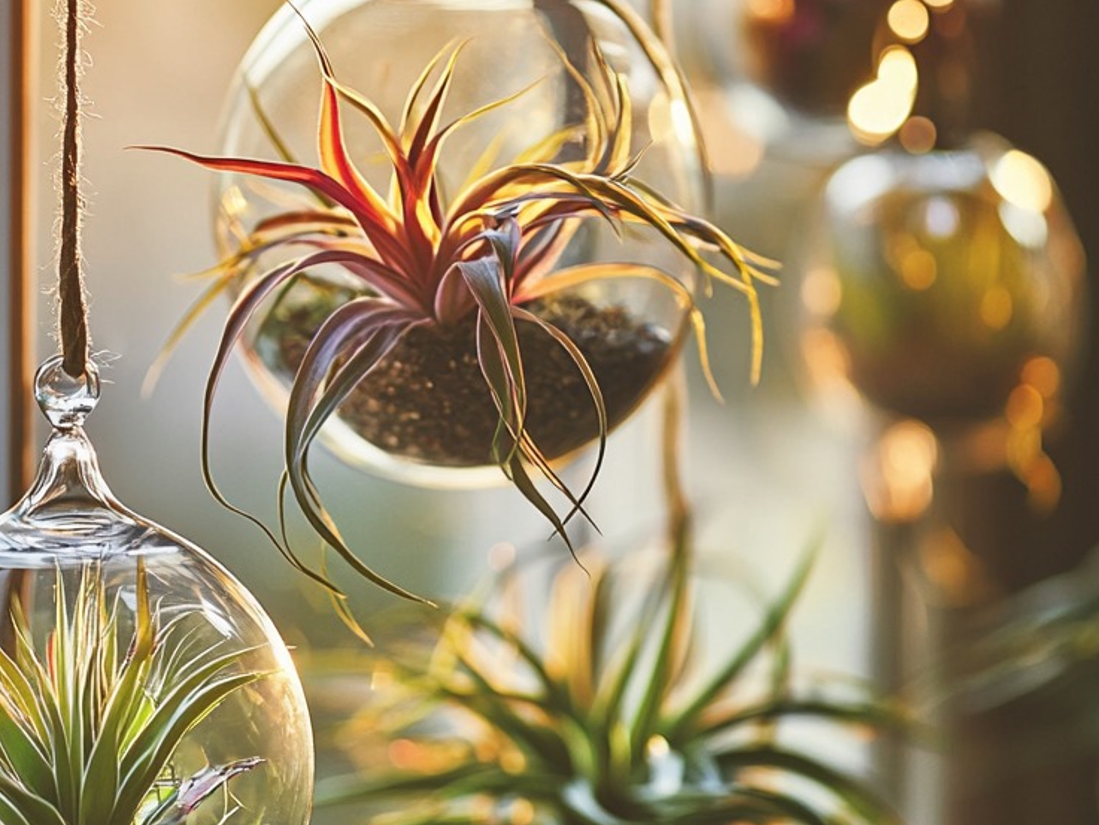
The red and yellow air plant at column 451, row 270 is roughly 4.5 inches across.
